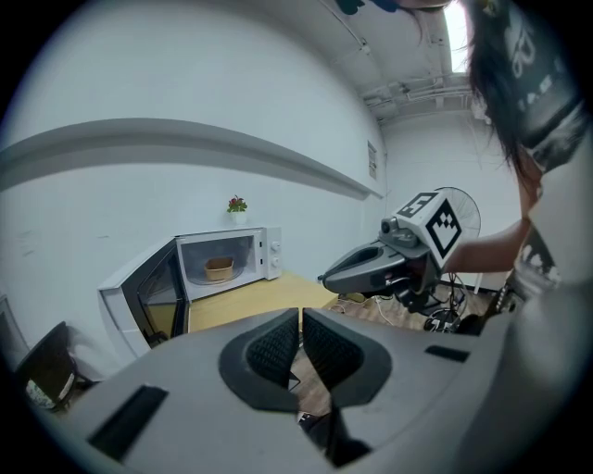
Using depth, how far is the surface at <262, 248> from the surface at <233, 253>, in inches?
11.2 inches
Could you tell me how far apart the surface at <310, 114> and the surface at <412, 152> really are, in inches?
91.2 inches
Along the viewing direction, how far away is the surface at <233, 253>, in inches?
30.7 inches
